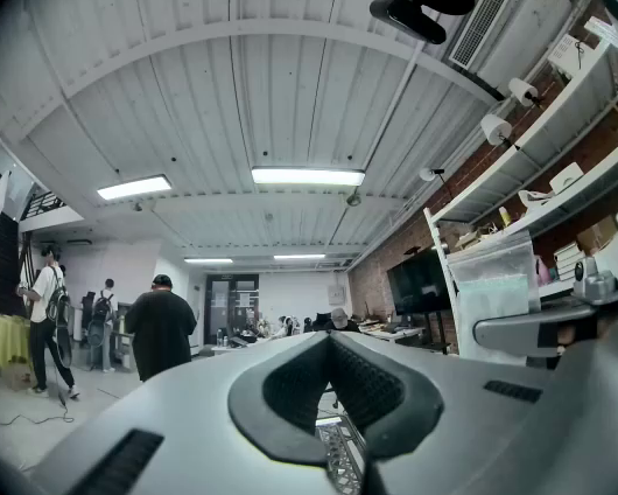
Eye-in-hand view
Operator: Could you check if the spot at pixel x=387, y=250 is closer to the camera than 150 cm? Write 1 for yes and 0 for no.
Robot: 0
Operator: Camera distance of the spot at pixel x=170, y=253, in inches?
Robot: 156 in.
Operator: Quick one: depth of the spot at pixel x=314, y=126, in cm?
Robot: 168 cm.
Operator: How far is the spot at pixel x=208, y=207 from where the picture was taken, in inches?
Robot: 99 in.
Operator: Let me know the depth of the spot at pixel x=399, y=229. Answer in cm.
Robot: 308 cm.
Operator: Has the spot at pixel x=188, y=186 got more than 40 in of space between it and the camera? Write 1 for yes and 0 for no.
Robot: 1
